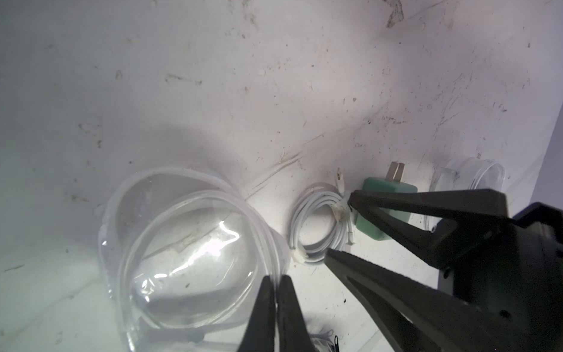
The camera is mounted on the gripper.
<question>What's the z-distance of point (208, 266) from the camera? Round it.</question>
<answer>I'd estimate 13 cm.</answer>
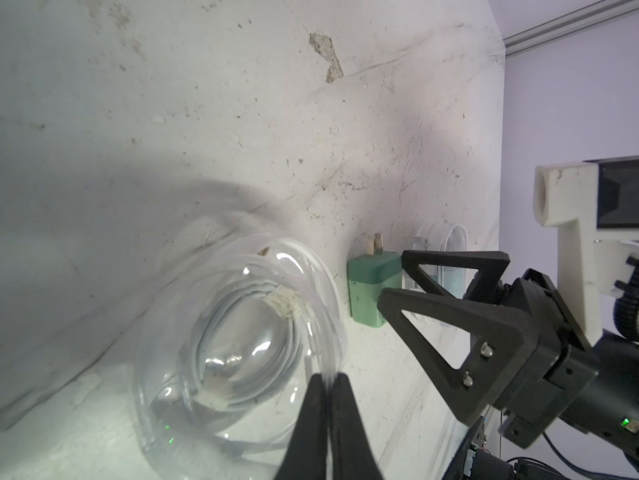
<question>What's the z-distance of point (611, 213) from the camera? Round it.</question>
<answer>I'd estimate 13 cm.</answer>
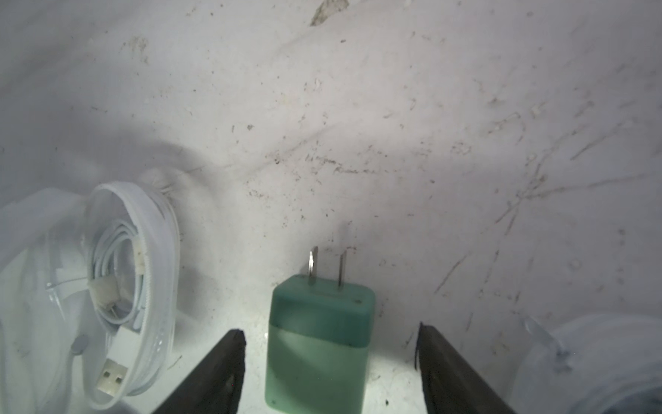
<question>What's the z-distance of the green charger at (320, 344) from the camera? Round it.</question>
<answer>I'd estimate 10 cm.</answer>
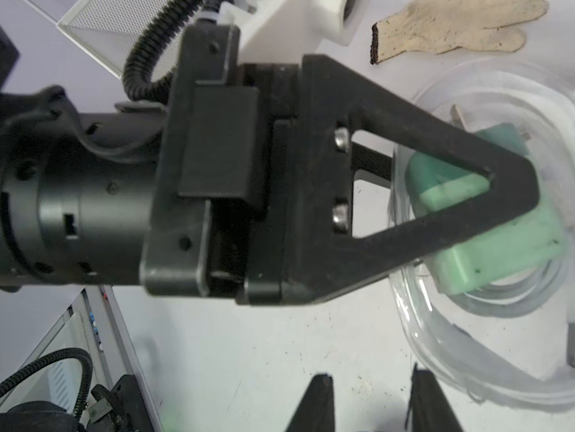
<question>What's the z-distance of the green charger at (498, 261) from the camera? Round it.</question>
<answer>I'd estimate 10 cm.</answer>
